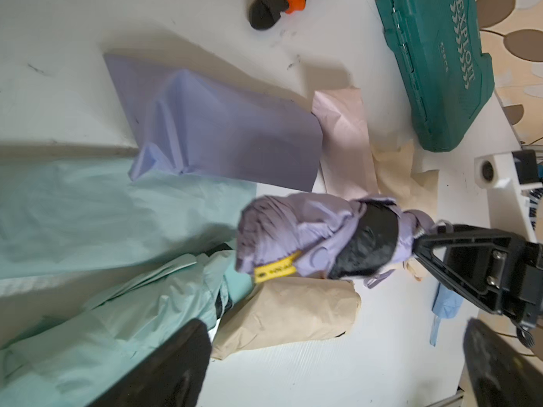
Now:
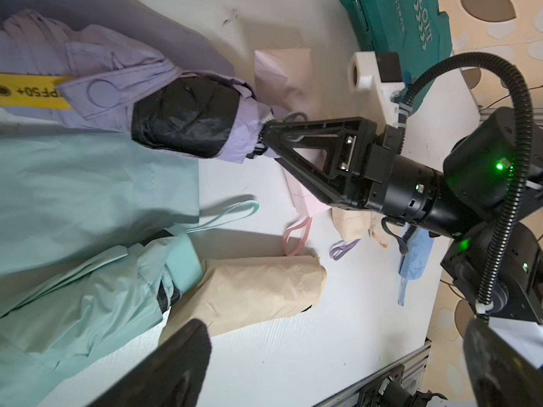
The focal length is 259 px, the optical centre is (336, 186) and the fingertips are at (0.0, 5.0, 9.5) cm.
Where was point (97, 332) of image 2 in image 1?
[168, 329]
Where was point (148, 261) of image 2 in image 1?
[212, 270]
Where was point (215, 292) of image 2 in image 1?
[262, 306]
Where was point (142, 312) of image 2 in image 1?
[203, 317]
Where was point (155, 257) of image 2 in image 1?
[218, 267]
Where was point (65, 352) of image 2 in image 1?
[142, 343]
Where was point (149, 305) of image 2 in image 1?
[208, 311]
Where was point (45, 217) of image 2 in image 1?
[139, 224]
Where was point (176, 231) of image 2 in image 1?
[234, 245]
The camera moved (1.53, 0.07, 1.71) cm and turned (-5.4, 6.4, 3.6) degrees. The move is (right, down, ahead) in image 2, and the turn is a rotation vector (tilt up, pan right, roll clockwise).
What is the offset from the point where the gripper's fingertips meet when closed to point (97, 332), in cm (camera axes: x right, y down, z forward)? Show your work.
Match in image 1: (168, 329)
Lens distortion: small
With the camera's turn undone = (168, 329) rotated by (5.4, -6.4, -3.6) degrees = (143, 320)
Parallax in x = 143 - 97 = 46 px
Pixels from centre = 143 - 336 = -193 px
Depth = (focal length × move right - pixels from centre × move ahead) / parallax = (259 × 1.53 - (-193) × 1.71) / 46 = (396.27 - (-330.03)) / 46 = 726.3 / 46 = 15.8 cm
Right of the camera ≈ -14.7 cm
Down from the camera ≈ 8.4 cm
From the fingertips = (right, down, depth) - fingertips = (-14.7, 8.4, 15.8) - (0.0, 5.0, 9.5) = (-14.7, 3.4, 6.3) cm
Is that point where the fingertips would close? no
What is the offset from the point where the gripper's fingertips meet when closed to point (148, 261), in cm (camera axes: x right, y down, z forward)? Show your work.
Match in image 1: (212, 270)
Lens distortion: small
With the camera's turn undone = (212, 270) rotated by (5.4, -6.4, -3.6) degrees = (184, 257)
Parallax in x = 184 - 148 = 36 px
Pixels from centre = 184 - 336 = -152 px
Depth = (focal length × move right - pixels from centre × move ahead) / parallax = (259 × 1.53 - (-152) × 1.71) / 36 = (396.27 - (-259.92)) / 36 = 656.19 / 36 = 18.2 cm
Right of the camera ≈ -13.2 cm
Down from the camera ≈ 4.9 cm
From the fingertips = (right, down, depth) - fingertips = (-13.2, 4.9, 18.2) - (0.0, 5.0, 9.5) = (-13.2, -0.1, 8.7) cm
Is that point where the fingertips would close? no
